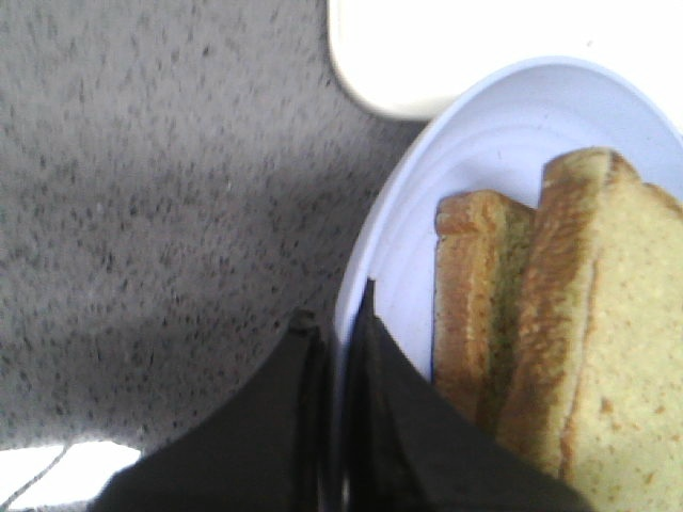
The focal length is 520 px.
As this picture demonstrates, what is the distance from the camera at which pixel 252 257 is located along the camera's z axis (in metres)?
0.206

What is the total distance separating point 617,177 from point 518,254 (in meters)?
0.040

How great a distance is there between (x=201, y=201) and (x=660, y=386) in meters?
0.165

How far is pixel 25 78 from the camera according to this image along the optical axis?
19.6cm

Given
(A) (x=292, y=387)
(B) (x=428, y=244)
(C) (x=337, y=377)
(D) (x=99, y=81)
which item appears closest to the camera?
(A) (x=292, y=387)

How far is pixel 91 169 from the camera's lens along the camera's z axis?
0.196m

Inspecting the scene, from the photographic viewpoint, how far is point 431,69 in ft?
0.794

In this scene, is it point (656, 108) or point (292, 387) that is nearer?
point (292, 387)

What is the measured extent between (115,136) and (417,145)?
128mm

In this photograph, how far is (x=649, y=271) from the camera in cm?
15.5

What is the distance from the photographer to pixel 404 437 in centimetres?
7.0

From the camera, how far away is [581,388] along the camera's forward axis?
132 mm

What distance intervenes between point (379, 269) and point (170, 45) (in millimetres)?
129

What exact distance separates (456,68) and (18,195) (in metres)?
0.189

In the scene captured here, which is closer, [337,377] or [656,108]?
[337,377]

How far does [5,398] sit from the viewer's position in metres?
0.176

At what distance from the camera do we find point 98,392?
18.3 centimetres

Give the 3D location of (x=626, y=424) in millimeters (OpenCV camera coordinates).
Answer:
(76, 51, 141)

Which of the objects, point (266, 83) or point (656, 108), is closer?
point (656, 108)

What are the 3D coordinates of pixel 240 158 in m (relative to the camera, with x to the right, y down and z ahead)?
(-0.041, -0.030, 0.212)

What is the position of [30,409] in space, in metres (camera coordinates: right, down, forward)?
(-0.105, 0.059, 0.177)

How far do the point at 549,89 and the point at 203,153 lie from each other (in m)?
0.129

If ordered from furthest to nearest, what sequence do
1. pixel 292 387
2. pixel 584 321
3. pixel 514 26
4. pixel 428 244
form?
pixel 514 26 > pixel 428 244 > pixel 584 321 > pixel 292 387
